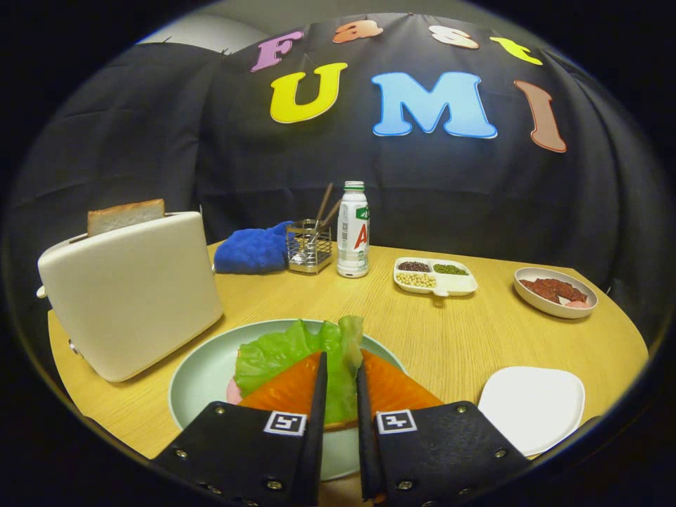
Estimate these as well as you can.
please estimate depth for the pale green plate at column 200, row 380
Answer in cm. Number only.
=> 15.1
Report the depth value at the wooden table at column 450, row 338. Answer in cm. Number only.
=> 24.9
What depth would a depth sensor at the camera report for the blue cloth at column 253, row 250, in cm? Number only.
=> 44.8
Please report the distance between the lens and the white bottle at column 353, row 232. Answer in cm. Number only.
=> 42.3
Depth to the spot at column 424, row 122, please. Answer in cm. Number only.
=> 52.6
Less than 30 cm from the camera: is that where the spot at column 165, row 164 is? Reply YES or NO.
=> NO
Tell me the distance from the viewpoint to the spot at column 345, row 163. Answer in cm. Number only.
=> 64.9
